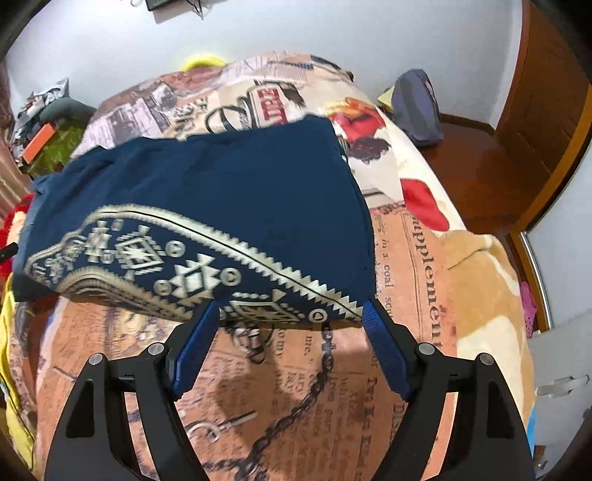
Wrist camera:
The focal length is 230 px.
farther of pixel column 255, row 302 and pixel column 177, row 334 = pixel column 255, row 302
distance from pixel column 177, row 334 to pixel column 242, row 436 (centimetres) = 10.4
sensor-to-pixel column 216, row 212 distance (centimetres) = 15.6
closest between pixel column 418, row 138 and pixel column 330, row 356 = pixel column 330, row 356
